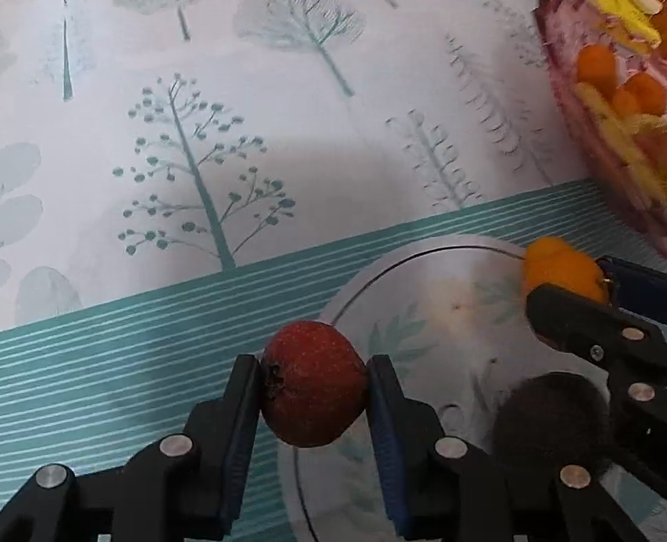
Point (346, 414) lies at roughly 0.105 meters from the camera.
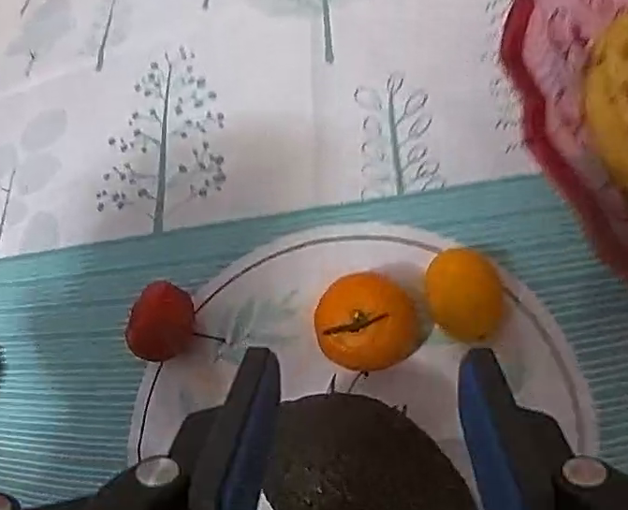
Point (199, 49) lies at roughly 0.338 meters from the camera.
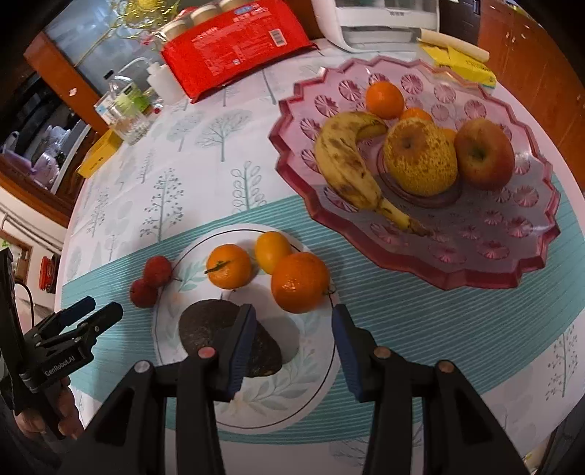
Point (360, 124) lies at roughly 0.171 meters from the camera.
